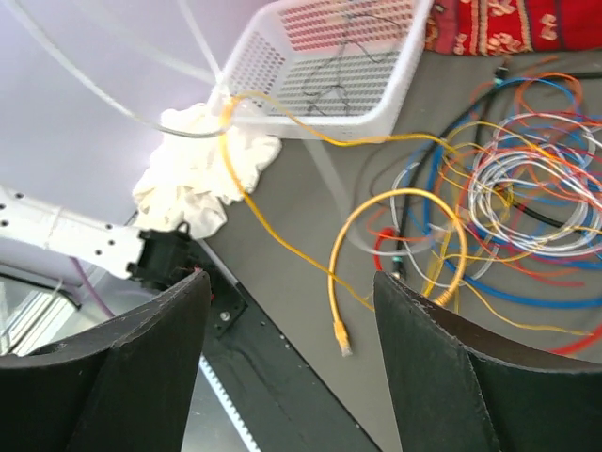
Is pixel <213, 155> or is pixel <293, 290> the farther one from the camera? That's pixel <213, 155>.
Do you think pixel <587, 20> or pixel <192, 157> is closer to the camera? Closer: pixel <587, 20>
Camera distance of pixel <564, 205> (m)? Depth: 0.39 m.
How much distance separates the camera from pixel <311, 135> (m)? I'd say 0.59 m.
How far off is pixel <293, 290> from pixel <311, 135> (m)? Best guess: 0.25 m.
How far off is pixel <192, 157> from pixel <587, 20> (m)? Around 0.61 m, point to point.
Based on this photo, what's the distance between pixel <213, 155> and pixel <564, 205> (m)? Roughly 0.56 m.
